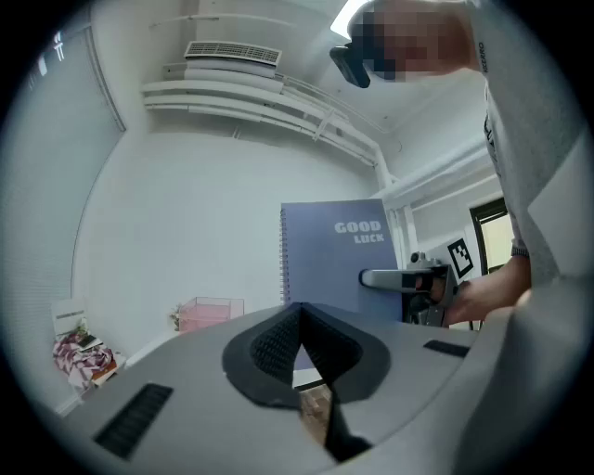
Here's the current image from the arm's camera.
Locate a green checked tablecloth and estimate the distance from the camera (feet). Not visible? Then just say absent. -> absent
quick q: pixel <300, 139> farther from cam than the pink organizer? Not visible? Then just say absent. -> Yes.
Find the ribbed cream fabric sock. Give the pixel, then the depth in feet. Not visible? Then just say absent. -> absent
